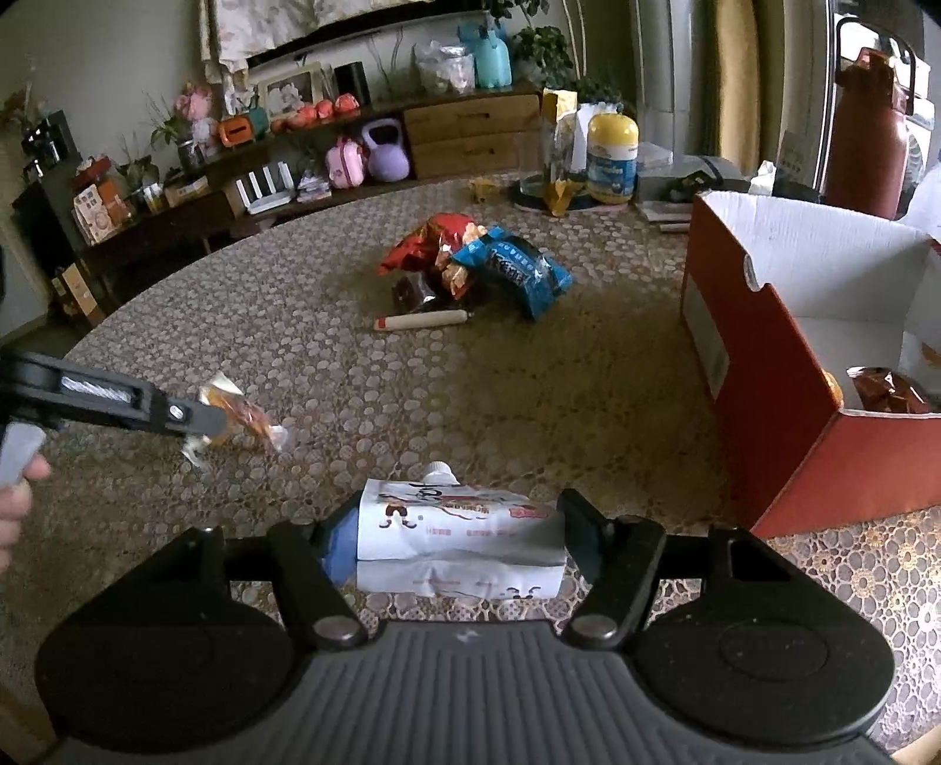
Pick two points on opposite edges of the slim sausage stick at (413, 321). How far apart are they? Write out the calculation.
Real size ≈ 7.9 cm
Endpoints: (374, 326), (469, 316)
Size in the image = √((469 - 374)² + (326 - 316)²) = 96 px
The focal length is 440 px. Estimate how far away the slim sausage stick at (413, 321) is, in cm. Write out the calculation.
Distance from the camera = focal length · real size / size in the image = 440 · 7.9 / 96 = 36.2 cm
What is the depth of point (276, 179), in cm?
165.4
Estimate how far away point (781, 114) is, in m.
0.943
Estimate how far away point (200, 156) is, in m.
1.530
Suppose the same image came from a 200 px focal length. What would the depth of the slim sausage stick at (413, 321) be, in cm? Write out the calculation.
Distance from the camera = focal length · real size / size in the image = 200 · 7.9 / 96 = 16.5 cm
